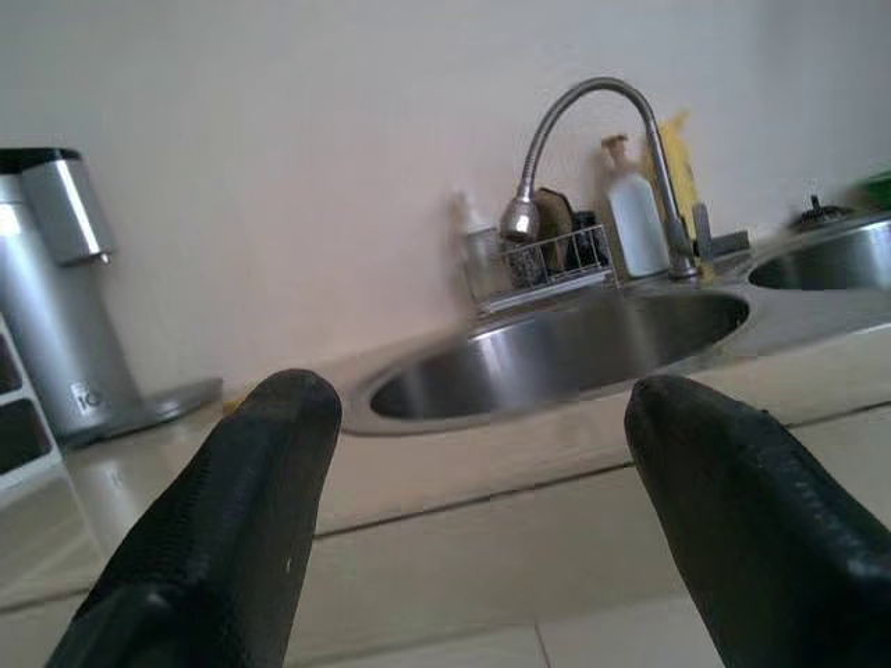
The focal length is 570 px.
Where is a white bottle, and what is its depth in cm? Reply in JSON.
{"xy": [632, 202], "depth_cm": 74.0}
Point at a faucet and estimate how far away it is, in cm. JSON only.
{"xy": [521, 216], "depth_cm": 58.1}
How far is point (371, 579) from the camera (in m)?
0.30
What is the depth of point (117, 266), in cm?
88.2
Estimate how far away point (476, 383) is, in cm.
73.2
